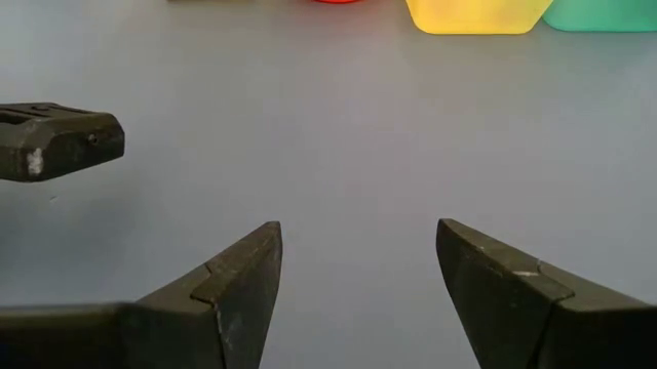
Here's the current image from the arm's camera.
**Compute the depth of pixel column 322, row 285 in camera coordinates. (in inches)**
Roughly 6.6 inches from the viewpoint.

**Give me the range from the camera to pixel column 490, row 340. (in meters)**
It's roughly 0.078 meters from the lens.

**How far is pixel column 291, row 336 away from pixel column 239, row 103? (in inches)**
That's roughly 6.4 inches.

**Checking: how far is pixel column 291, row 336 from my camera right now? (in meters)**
0.153 meters from the camera.

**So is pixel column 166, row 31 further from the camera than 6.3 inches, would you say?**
Yes

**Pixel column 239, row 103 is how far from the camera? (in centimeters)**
About 24.2 centimeters.

